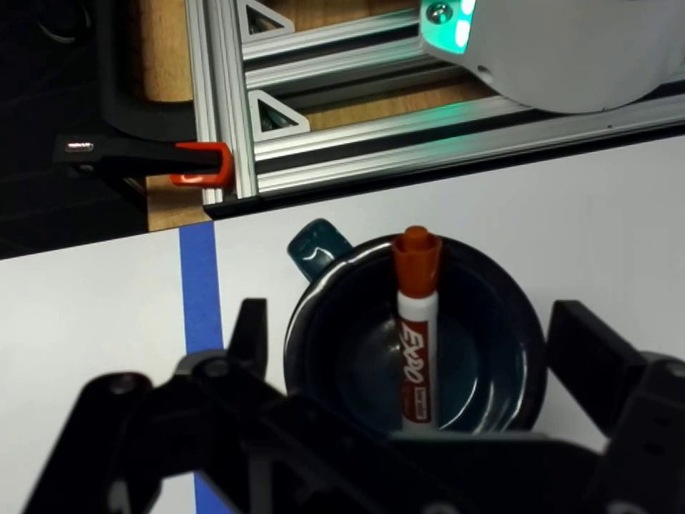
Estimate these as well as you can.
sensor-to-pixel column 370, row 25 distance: 35.1 centimeters
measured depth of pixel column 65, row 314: 32.4 centimeters
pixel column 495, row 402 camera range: 22.9 centimeters
